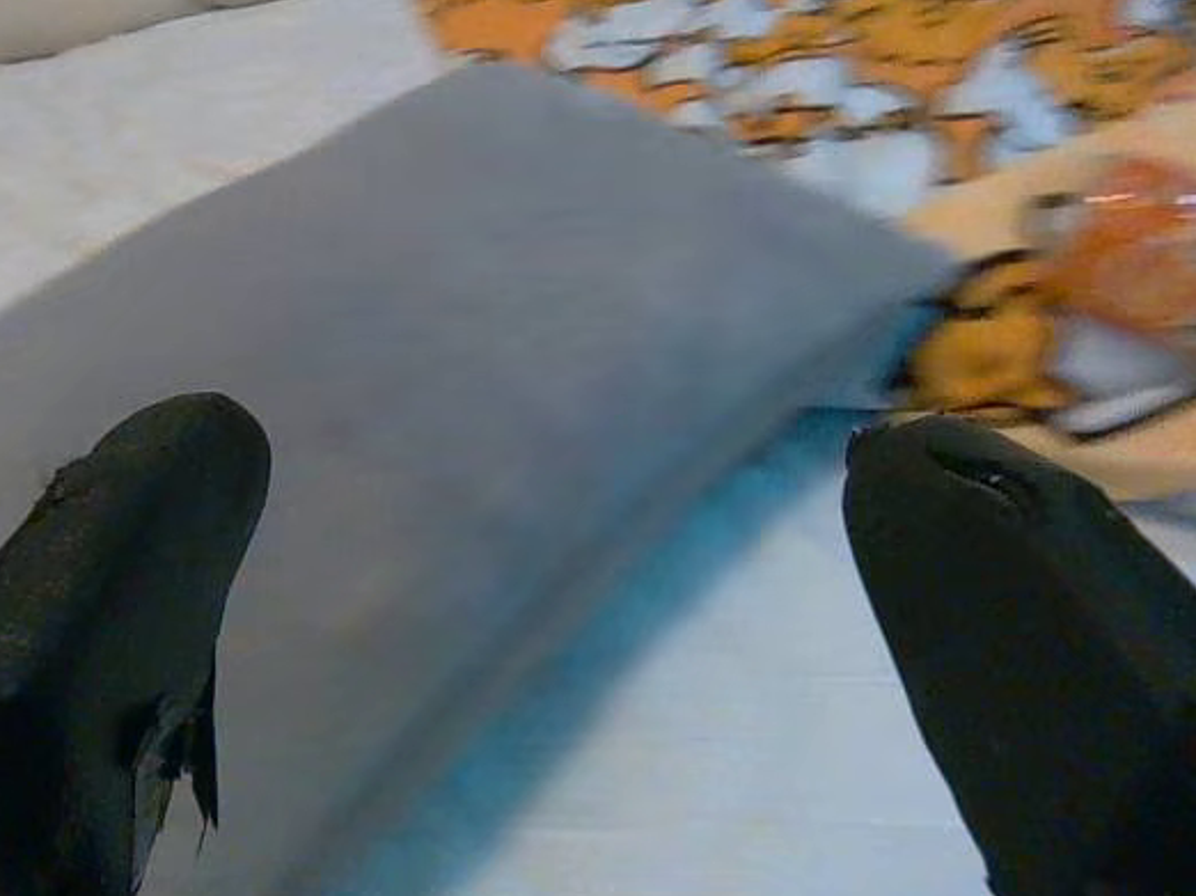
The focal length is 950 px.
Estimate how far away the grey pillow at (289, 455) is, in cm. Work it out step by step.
Actual span ≈ 19.0 cm
Edge pixels: (94, 259), (511, 678)
Span in the image = sqrt((511 - 94)^2 + (678 - 259)^2) = 591 px
Distance from the camera = focal length * actual span / span in the image = 950 * 19.0 / 591 = 30.5 cm
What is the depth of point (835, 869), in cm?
27.9
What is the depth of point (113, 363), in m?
0.271
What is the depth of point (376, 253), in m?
0.290
